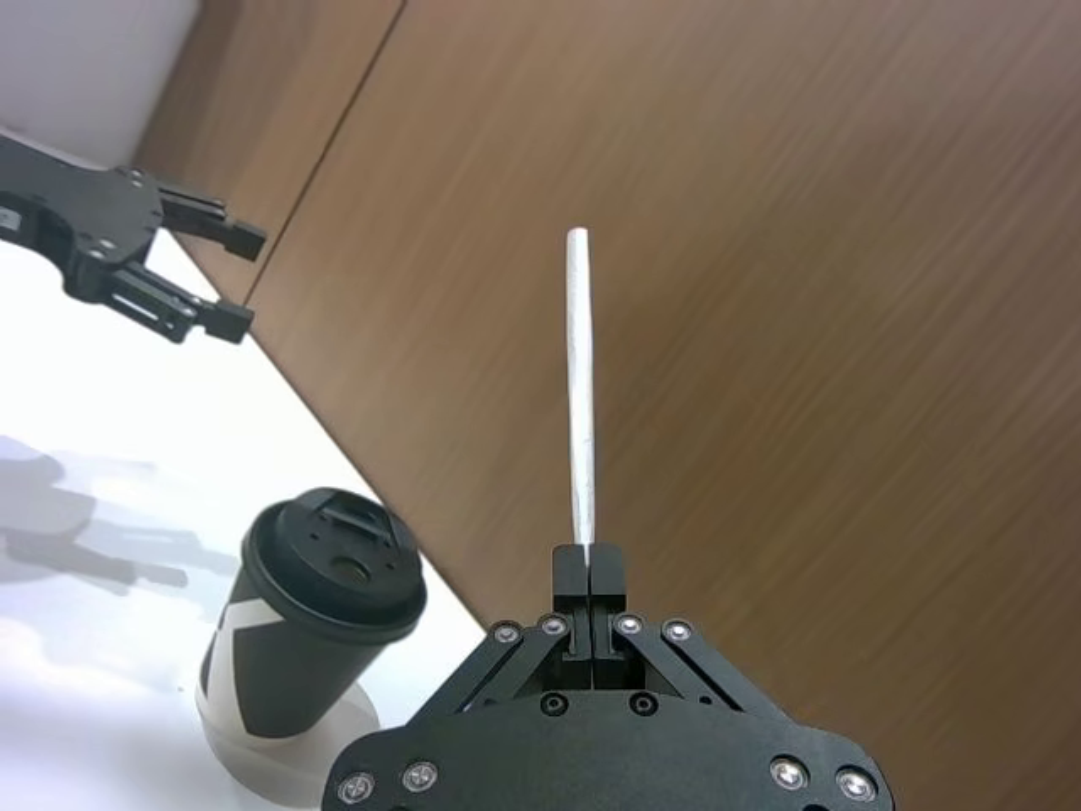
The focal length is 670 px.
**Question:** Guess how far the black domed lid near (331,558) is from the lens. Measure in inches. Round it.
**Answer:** 11 in.

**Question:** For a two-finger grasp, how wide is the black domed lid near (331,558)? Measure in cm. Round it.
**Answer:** 8 cm.

